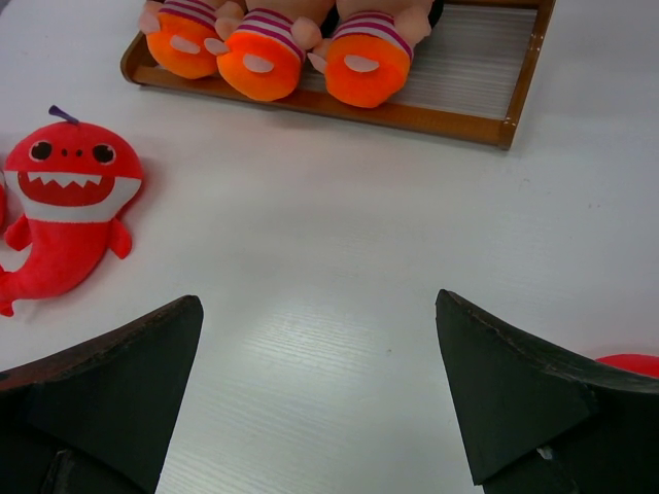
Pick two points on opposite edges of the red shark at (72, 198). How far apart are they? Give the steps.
True span ~ 18.3 cm
Endpoints: (68, 290), (76, 119)
Span in the image = sqrt((76 - 68)**2 + (290 - 119)**2) = 171 px
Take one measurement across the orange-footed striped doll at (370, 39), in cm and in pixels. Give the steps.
True span ~ 7.4 cm
Endpoints: (340, 23), (411, 60)
Span in the image = sqrt((411 - 340)**2 + (60 - 23)**2) = 80 px
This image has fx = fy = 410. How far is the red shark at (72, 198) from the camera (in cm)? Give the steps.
Depth = focal length * true span / span in the image = 410 * 18.3 / 171 = 43.9 cm
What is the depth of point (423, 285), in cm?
35.5
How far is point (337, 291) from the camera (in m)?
0.373
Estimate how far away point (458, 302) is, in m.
0.127
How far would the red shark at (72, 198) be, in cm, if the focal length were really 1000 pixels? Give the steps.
Depth = focal length * true span / span in the image = 1000 * 18.3 / 171 = 107.0 cm
